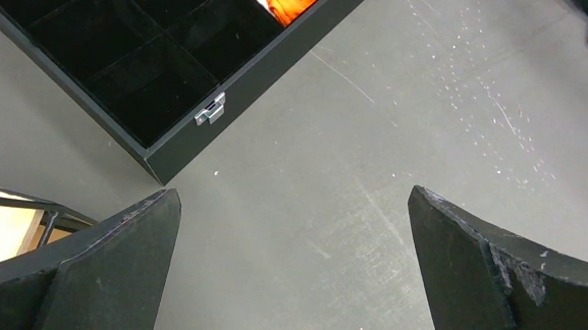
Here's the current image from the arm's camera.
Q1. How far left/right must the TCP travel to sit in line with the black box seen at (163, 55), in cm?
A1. left: 11.9 cm

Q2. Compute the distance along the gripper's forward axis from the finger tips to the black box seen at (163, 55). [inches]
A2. 8.6 in

